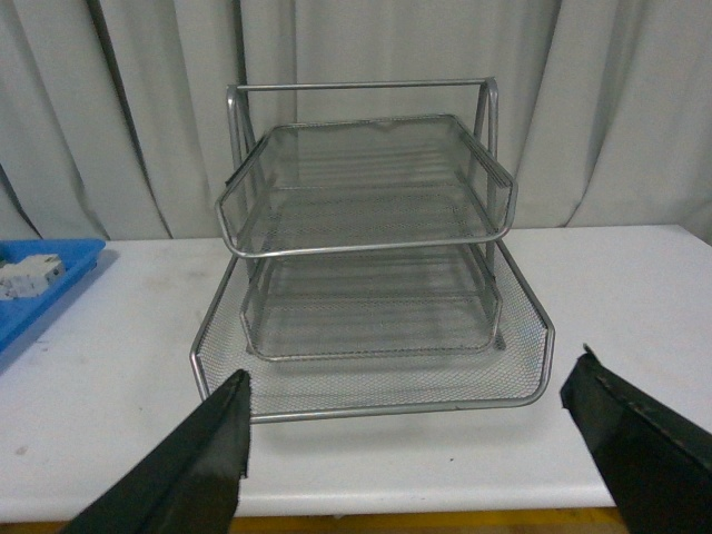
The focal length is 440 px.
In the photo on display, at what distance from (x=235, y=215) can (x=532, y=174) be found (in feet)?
1.57

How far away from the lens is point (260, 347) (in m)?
0.52

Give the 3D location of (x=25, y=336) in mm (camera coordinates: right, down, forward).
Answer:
(-420, 81, 556)

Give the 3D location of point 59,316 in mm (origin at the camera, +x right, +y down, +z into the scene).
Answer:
(-399, 59, 590)

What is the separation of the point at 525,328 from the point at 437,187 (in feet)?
1.24

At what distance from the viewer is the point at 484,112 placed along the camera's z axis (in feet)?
1.98

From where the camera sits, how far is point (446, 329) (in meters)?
0.53

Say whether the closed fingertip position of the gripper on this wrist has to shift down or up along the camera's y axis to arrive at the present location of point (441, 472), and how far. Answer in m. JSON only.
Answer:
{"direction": "down", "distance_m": 0.146}

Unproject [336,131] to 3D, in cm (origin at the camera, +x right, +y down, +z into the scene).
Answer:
(-2.9, -20.7, 65.2)

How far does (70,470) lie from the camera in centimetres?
38.8

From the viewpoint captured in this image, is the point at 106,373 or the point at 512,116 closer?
the point at 106,373

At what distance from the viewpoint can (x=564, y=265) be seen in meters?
0.65

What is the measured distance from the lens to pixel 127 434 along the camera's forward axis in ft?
1.37

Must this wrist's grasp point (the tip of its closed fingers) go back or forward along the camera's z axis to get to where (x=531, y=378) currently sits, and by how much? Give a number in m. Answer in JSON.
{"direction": "forward", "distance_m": 0.218}

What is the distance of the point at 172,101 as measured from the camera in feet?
2.03

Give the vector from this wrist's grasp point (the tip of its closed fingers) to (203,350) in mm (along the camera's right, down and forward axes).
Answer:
(-121, 36, 226)

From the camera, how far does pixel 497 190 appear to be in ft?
1.33

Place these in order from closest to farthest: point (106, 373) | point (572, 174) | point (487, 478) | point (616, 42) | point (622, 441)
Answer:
point (622, 441) < point (487, 478) < point (106, 373) < point (616, 42) < point (572, 174)

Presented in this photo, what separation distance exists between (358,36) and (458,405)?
0.49 m

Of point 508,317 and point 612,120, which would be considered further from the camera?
point 612,120

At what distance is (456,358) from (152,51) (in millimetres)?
550

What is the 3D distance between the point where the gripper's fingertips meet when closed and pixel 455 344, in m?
0.42

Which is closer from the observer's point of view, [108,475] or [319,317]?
[108,475]

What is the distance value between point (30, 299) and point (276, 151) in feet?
1.35

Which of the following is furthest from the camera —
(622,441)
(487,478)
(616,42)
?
(616,42)

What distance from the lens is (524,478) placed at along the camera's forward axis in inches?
14.26

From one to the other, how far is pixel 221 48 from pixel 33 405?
0.48m
